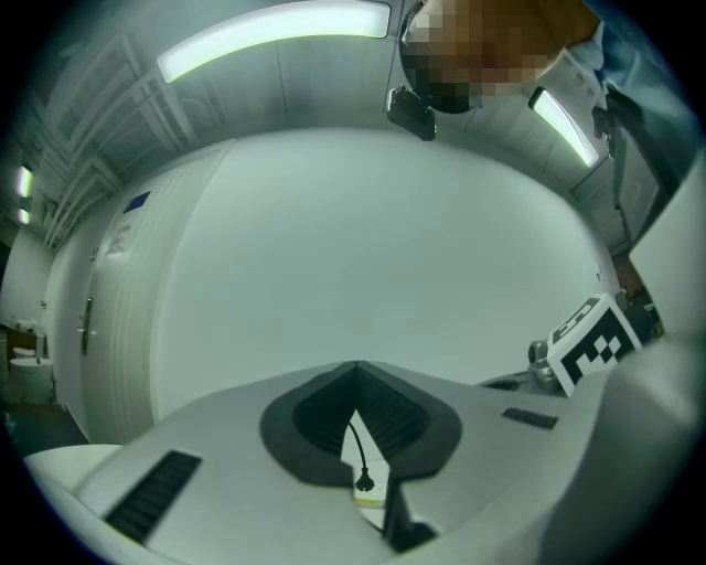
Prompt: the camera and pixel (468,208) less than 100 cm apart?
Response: Yep

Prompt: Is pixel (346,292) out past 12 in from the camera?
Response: Yep

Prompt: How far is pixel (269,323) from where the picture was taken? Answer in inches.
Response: It's about 14.5 in away.

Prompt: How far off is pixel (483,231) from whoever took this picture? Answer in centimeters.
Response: That's 49.3 cm.

